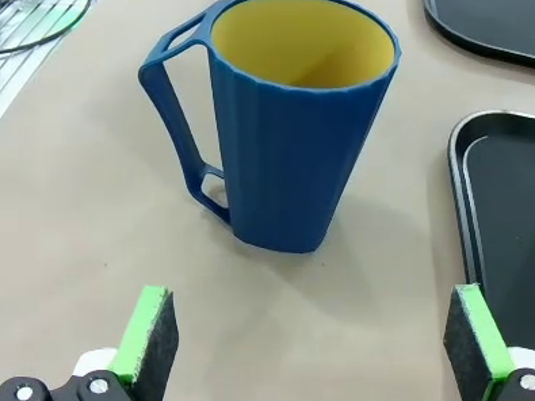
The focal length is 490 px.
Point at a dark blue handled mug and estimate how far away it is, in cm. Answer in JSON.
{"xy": [304, 62], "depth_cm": 24.1}
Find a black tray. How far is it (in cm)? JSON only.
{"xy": [508, 3], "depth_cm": 52.0}
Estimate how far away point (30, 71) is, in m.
0.55
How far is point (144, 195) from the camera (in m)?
0.27
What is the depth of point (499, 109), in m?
0.35
